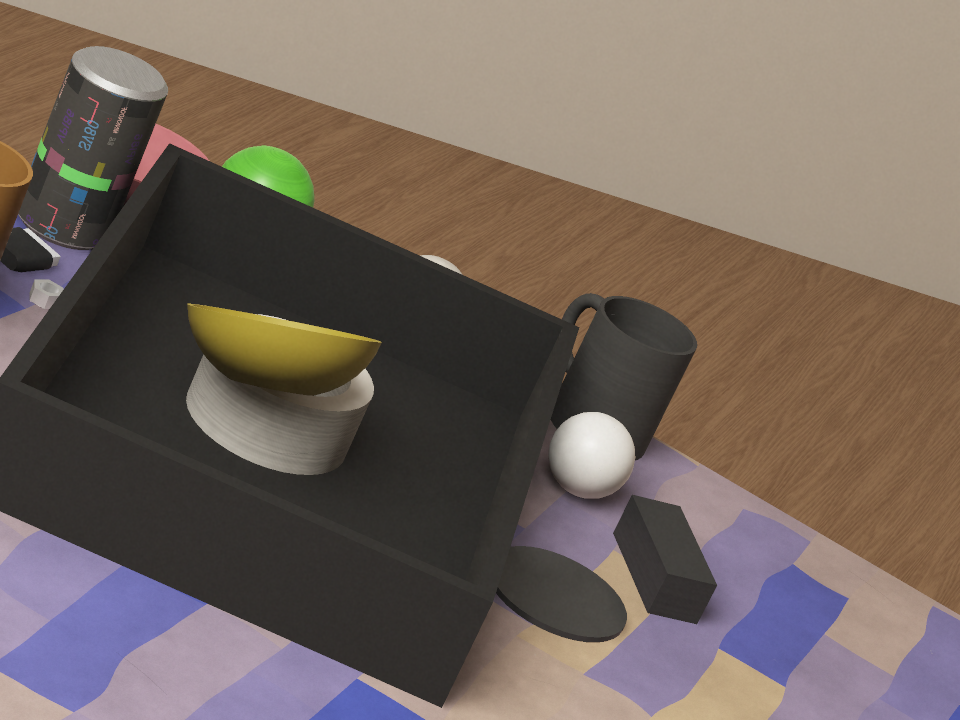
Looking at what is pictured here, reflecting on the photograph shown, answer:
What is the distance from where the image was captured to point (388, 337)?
6.999 feet

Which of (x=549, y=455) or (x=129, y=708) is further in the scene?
(x=549, y=455)

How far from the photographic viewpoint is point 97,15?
475.3 centimetres

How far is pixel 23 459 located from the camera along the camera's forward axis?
1.767m

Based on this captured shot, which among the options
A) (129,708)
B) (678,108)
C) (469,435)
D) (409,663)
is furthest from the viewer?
(678,108)

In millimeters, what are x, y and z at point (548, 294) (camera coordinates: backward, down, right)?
(-4599, -95, 99)

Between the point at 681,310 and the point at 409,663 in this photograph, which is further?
the point at 681,310

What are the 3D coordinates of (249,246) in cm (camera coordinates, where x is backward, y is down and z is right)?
(-212.2, -7.6, -15.4)

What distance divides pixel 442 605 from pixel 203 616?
0.134 metres

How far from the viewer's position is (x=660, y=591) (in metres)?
1.973

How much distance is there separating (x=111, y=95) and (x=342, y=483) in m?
0.300

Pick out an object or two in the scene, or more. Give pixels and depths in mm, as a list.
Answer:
- block (664, 559): 1982 mm
- plug (28, 252): 2039 mm

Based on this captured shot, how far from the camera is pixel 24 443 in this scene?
1763 mm

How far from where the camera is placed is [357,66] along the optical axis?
485.4 cm

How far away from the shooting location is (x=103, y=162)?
2.062 m

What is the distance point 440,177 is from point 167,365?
2.828m

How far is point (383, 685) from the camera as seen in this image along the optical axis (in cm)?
178.5

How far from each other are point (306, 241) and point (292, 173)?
76mm
